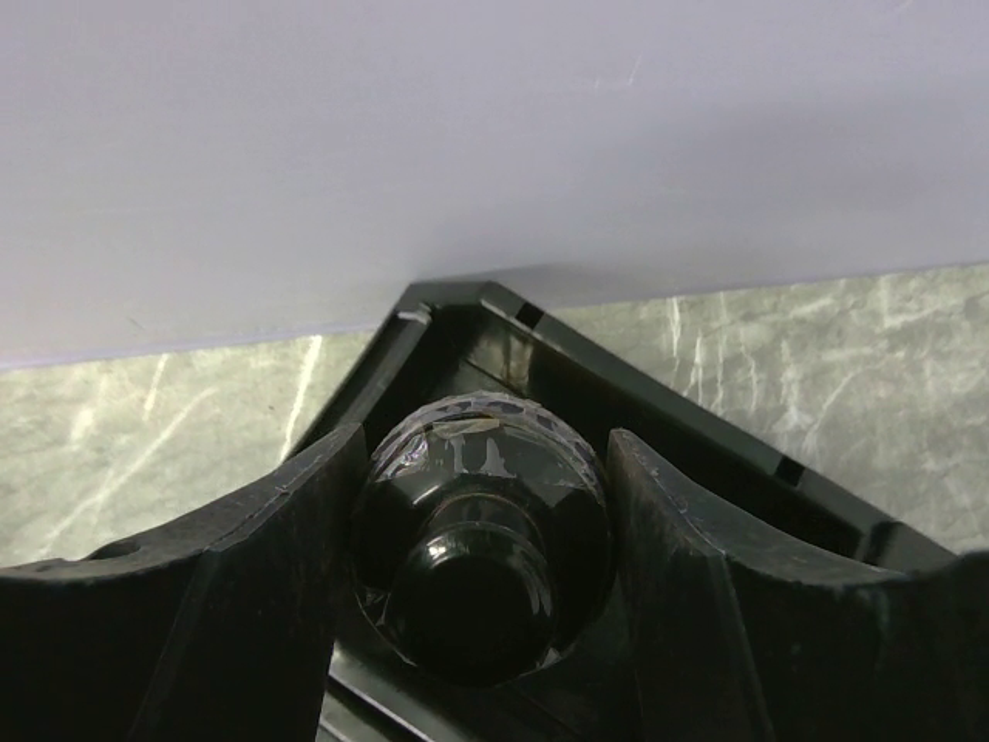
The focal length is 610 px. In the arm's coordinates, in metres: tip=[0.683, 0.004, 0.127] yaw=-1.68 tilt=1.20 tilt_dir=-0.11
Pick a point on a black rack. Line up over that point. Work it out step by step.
Black rack: pixel (518, 317)
Spot straight below the gripper: (484, 443)
Gap right in the picture ≈ 0.008 m
Gap up in the picture ≈ 0.045 m
Picture right, in the arm's axes = (cos(yaw), sin(yaw)) = (cos(-1.68), sin(-1.68)) = (-0.109, -0.994)
Picture up, in the arm's axes = (-sin(yaw), cos(yaw)) = (0.994, -0.109)
Move = gap right * picture right + gap up * picture up = 0.008 * (-0.109, -0.994) + 0.045 * (0.994, -0.109) = (0.044, -0.013) m
Goal = tip + move = (0.683, 0.004) + (0.044, -0.013) = (0.727, -0.009) m
Distance to move = sqrt(0.044^2 + (-0.013)^2) = 0.046 m
Lined up before moving (within 0.02 m)? 0.046 >= 0.02, so no
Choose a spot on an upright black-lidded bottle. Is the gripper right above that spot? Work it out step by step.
Upright black-lidded bottle: pixel (475, 534)
Spot straight below the gripper: (484, 443)
Gap right in the picture ≈ 0.002 m
Gap up in the picture ≈ -0.024 m
Picture right, in the arm's axes = (cos(yaw), sin(yaw)) = (cos(-1.68), sin(-1.68)) = (-0.109, -0.994)
Picture up, in the arm's axes = (-sin(yaw), cos(yaw)) = (0.994, -0.109)
Move = gap right * picture right + gap up * picture up = 0.002 * (-0.109, -0.994) + (-0.024) * (0.994, -0.109) = (-0.024, 0.001) m
Goal = tip + move = (0.683, 0.004) + (-0.024, 0.001) = (0.659, 0.005) m
Distance to move = sqrt((-0.024)^2 + 0.001^2) = 0.024 m
Lined up (within 0.02 m)? 0.024 >= 0.02, so no
